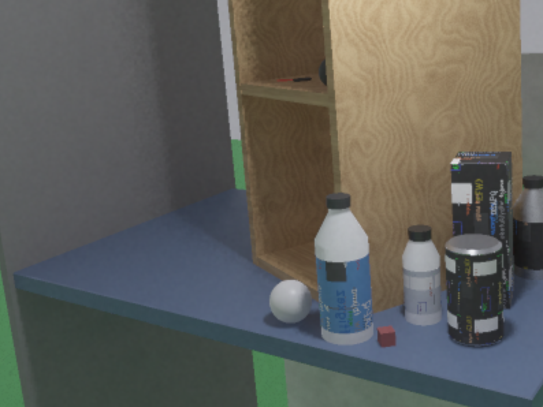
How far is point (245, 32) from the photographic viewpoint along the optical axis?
3.641 feet

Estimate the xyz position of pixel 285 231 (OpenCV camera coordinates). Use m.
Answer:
(0.023, 0.046, 1.213)

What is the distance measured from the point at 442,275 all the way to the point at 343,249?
227 mm

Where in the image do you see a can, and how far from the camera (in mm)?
(475, 290), 841 mm

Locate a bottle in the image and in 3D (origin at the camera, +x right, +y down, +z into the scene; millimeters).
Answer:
[534,231], at (372, 40, 1023)

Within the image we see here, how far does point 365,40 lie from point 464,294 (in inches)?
13.00

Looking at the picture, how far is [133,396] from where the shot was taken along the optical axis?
1541mm

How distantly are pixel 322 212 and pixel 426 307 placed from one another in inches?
13.88

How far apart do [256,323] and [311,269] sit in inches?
6.40

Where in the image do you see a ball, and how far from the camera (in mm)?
(290, 301), 948 mm

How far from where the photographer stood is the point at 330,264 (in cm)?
87.9

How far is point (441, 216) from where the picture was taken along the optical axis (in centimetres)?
100.6

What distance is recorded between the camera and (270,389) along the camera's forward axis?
2.466 m

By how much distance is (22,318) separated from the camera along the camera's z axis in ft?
4.288

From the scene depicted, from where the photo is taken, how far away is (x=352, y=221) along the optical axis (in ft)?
2.888

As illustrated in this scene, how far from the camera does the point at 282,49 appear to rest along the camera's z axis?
3.757 ft

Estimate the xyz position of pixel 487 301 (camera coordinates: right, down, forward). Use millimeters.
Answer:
(251, 114, 844)
